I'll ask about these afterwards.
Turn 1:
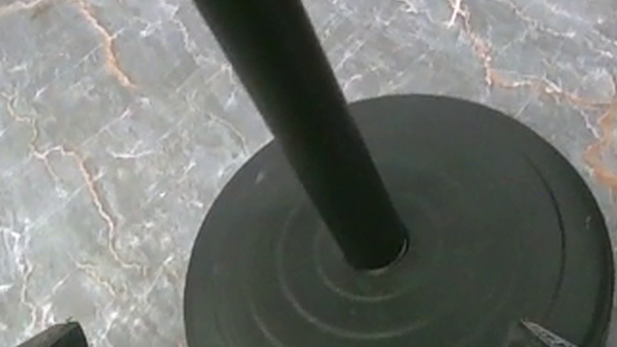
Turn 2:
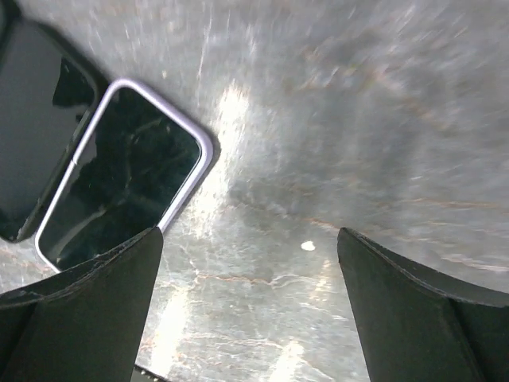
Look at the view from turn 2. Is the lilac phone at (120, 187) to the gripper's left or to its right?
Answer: It's left for the lilac phone at (120, 187).
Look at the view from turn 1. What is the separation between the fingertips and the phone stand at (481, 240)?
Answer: My estimate: 2.4 inches.
